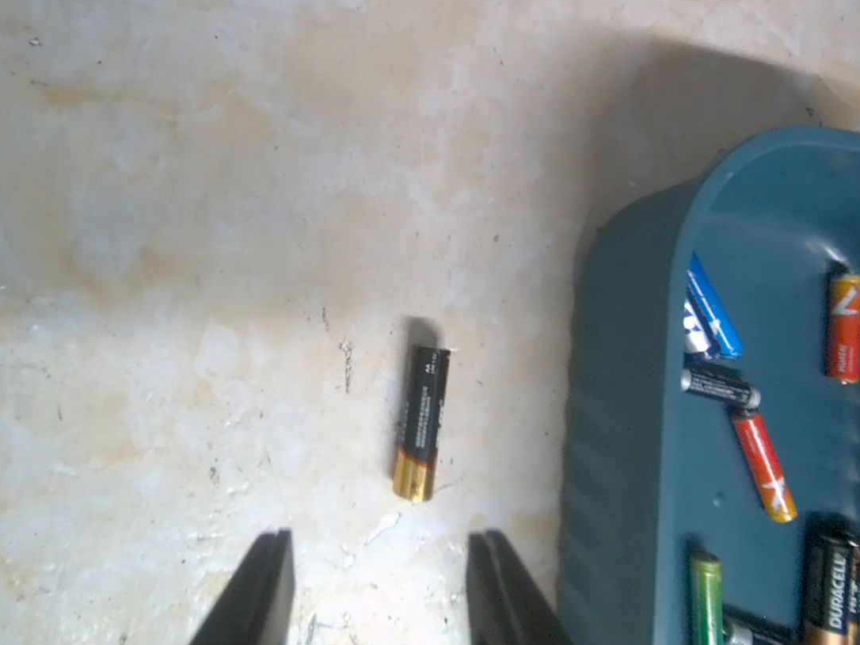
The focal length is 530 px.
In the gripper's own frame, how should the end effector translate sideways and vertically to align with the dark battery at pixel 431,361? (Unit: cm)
right: 1.3 and down: 2.4
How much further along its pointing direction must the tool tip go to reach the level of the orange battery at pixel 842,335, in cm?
12.5
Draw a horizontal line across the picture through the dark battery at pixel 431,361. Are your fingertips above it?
no
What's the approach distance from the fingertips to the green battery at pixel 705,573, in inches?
2.7
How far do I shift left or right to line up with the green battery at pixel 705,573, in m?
right: 0.121
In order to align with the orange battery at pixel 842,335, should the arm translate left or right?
right
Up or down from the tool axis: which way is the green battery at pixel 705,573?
down
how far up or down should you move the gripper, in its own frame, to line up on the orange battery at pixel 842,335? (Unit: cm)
down: 4.2
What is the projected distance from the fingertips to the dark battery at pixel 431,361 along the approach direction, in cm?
8.5
